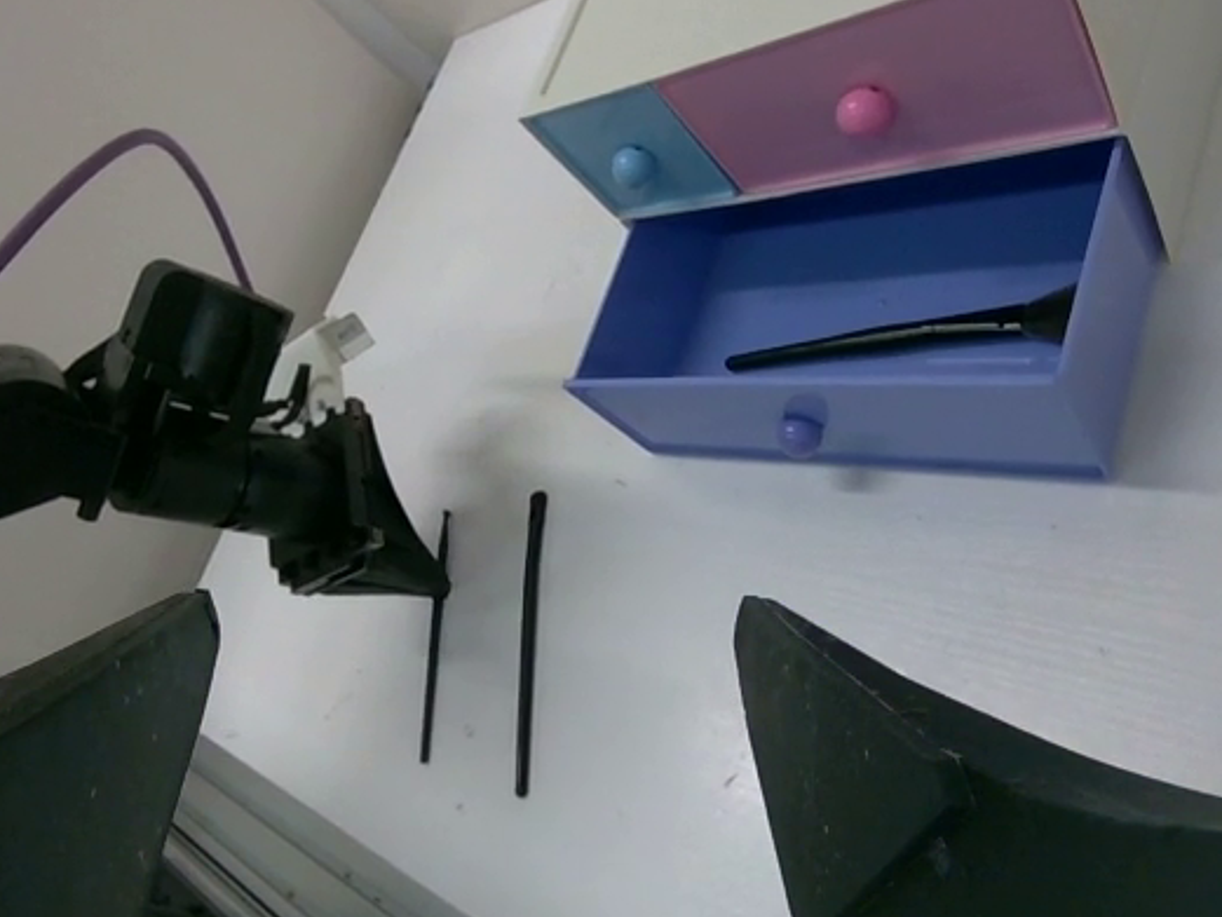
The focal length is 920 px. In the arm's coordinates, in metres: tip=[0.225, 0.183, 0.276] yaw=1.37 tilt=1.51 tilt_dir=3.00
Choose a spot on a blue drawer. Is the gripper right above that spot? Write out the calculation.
Blue drawer: pixel (711, 284)
Where the gripper would land: (1015, 889)
Gap right in the image ≈ -0.059 m
Gap up in the image ≈ 0.322 m
Image right, in the arm's axes = (cos(yaw), sin(yaw)) = (cos(1.37), sin(1.37)) = (0.199, 0.980)
Image up, in the arm's axes = (-sin(yaw), cos(yaw)) = (-0.980, 0.199)
Move = gap right × image right + gap up × image up = -0.059 × (0.199, 0.980) + 0.322 × (-0.980, 0.199) = (-0.327, 0.006) m
Goal = tip + move = (0.225, 0.183) + (-0.327, 0.006) = (-0.102, 0.189) m
Distance to move = √((-0.327)² + 0.006²) = 0.327 m
Lined up (within 0.02 m)? 0.327 ≥ 0.02, so no
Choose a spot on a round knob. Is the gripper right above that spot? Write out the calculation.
Round knob: pixel (869, 109)
Where the gripper would land: (1015, 889)
Gap right in the image ≈ 0.062 m (measured parallel to the ground, though from here the point appears left of the landing spot)
Gap up in the image ≈ 0.234 m
Image right, in the arm's axes = (cos(yaw), sin(yaw)) = (cos(1.37), sin(1.37)) = (0.199, 0.980)
Image up, in the arm's axes = (-sin(yaw), cos(yaw)) = (-0.980, 0.199)
Move = gap right × image right + gap up × image up = 0.062 × (0.199, 0.980) + 0.234 × (-0.980, 0.199) = (-0.217, 0.107) m
Goal = tip + move = (0.225, 0.183) + (-0.217, 0.107) = (0.008, 0.290) m
Distance to move = √((-0.217)² + 0.107²) = 0.242 m
Lined up (within 0.02 m)? 0.242 ≥ 0.02, so no
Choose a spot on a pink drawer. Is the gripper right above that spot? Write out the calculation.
Pink drawer: pixel (979, 66)
Where the gripper would land: (1015, 889)
Gap right in the image ≈ 0.097 m (measured parallel to the ground, though from here the point appears left of the landing spot)
Gap up in the image ≈ 0.221 m
Image right, in the arm's axes = (cos(yaw), sin(yaw)) = (cos(1.37), sin(1.37)) = (0.199, 0.980)
Image up, in the arm's axes = (-sin(yaw), cos(yaw)) = (-0.980, 0.199)
Move = gap right × image right + gap up × image up = 0.097 × (0.199, 0.980) + 0.221 × (-0.980, 0.199) = (-0.197, 0.139) m
Goal = tip + move = (0.225, 0.183) + (-0.197, 0.139) = (0.028, 0.322) m
Distance to move = √((-0.197)² + 0.139²) = 0.241 m
Lined up (within 0.02 m)? 0.241 ≥ 0.02, so no
